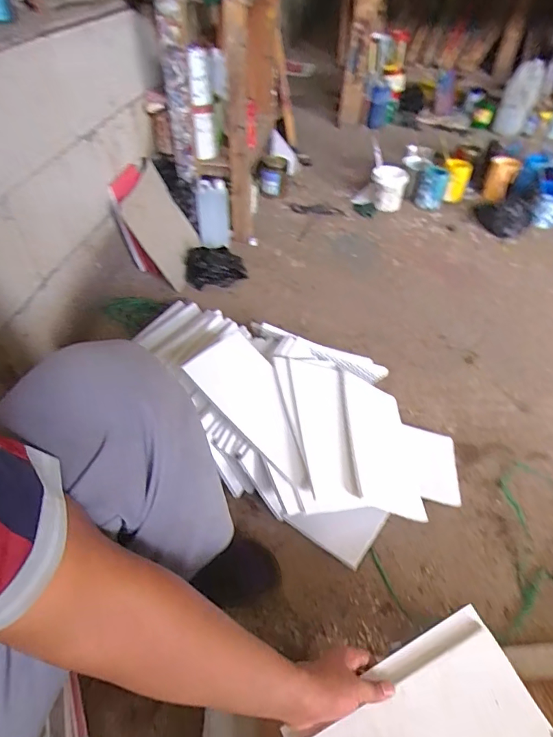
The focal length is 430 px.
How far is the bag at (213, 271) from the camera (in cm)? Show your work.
Opposite edges: (185, 270), (247, 270)
Real size ≈ 19.3 cm
Size in pixels = 247 - 185 = 62 px
Depth = focal length * real size / size in pixels = 430 * 19.3 / 62 = 133.9 cm
